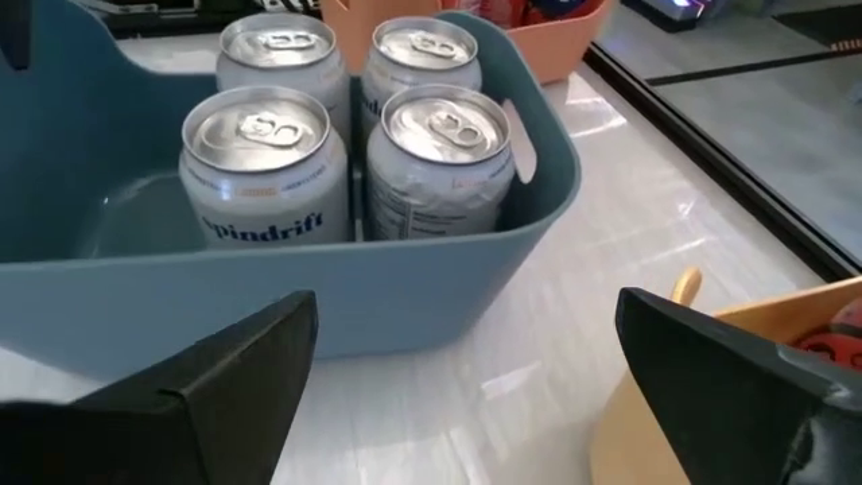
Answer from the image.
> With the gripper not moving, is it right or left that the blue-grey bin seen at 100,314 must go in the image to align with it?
right
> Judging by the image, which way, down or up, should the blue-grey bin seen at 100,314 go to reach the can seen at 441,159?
up
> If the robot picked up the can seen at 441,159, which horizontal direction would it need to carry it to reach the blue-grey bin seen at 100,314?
left
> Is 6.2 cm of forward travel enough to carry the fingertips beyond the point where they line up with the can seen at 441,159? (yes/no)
no
